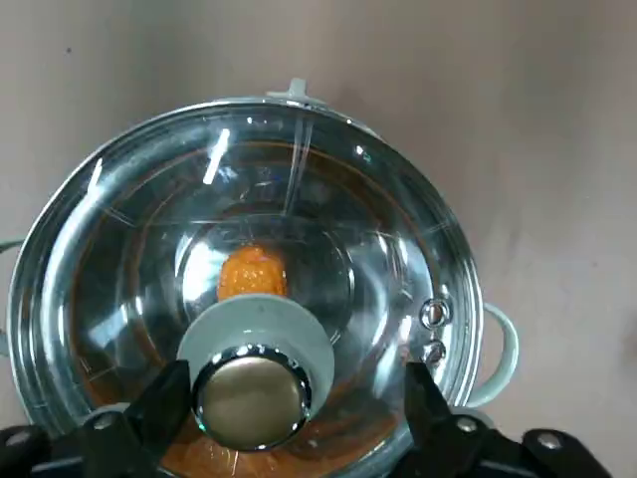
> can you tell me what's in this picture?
a pot with a clear lid sits on a plain light surface, with something orange showing through the glass and two black gripper fingers at the bottom edge.
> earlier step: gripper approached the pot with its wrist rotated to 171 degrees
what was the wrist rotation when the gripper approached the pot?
171 degrees
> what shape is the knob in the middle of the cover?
it's round.
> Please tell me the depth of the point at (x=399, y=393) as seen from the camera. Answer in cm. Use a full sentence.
Looking through the camera, the point at (x=399, y=393) is about 22 cm away.
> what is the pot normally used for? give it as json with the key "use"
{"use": "cooking food"}
